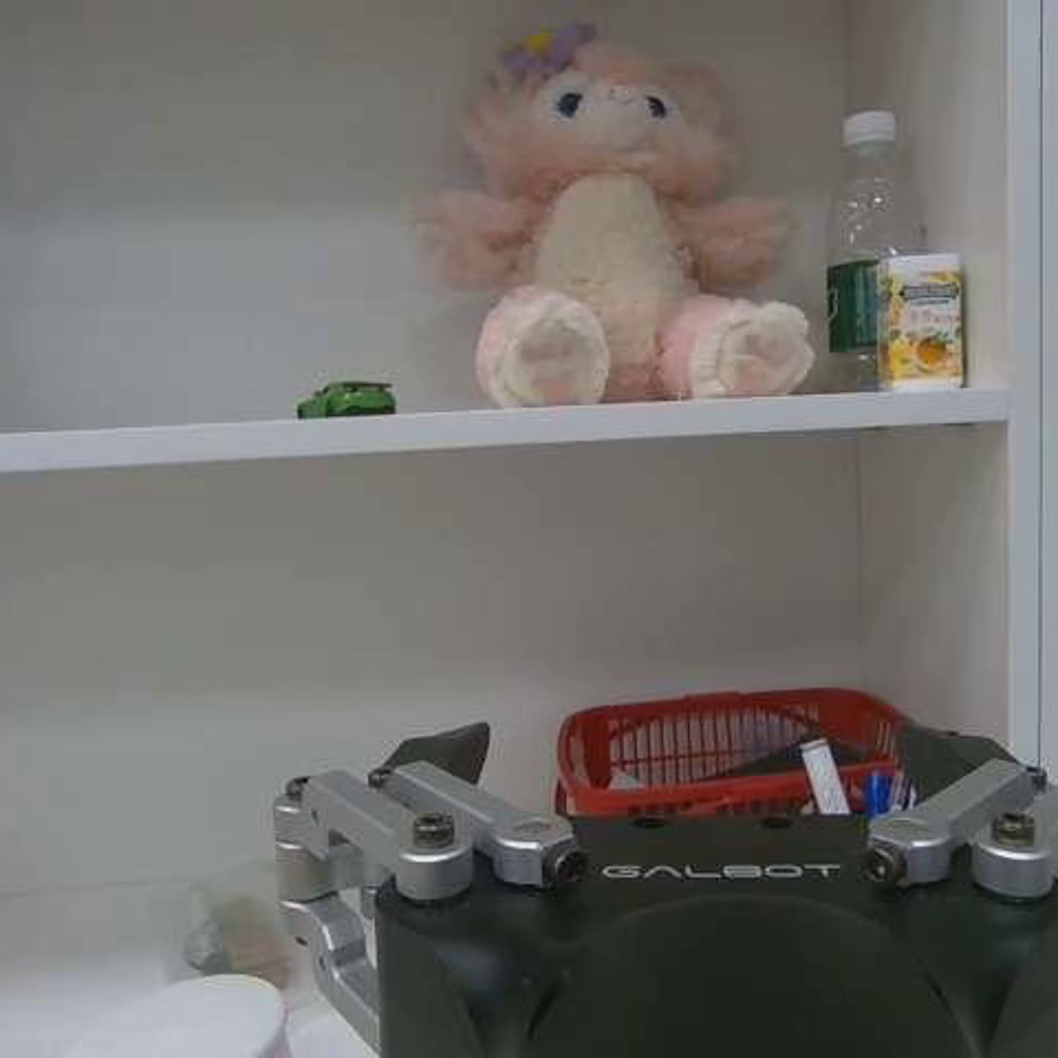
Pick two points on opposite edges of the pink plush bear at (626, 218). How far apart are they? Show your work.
True size ≈ 21.3 cm
Edge pixels: (436, 250), (751, 198)
Size in the image = √((751 - 436)² + (250 - 198)²) = 319 px
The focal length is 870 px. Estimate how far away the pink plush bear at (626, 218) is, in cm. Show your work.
Distance = focal length × true size / size in the image = 870 × 21.3 / 319 = 58.1 cm
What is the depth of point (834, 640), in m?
0.732
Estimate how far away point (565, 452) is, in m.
0.688
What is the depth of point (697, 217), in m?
0.589
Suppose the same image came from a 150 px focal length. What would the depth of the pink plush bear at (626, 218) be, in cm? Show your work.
Distance = focal length × true size / size in the image = 150 × 21.3 / 319 = 10.0 cm
